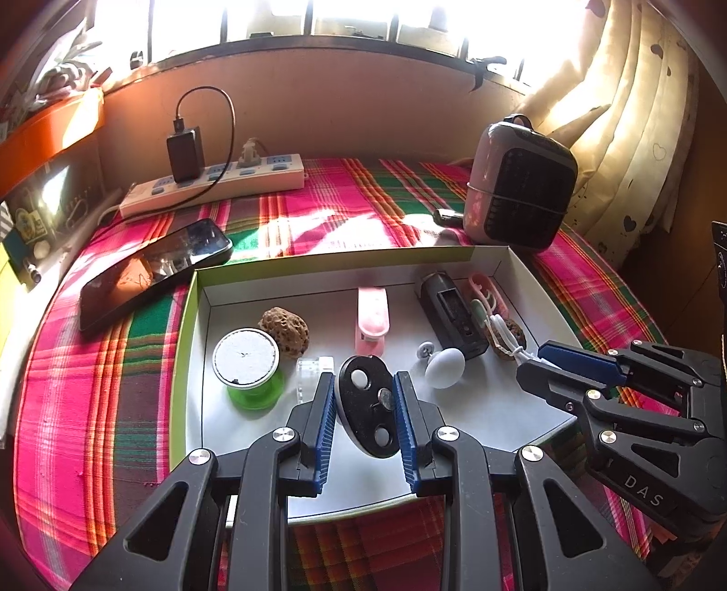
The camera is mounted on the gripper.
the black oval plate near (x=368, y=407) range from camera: 106 mm.
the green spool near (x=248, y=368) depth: 119 mm.
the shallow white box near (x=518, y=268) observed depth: 200 mm.
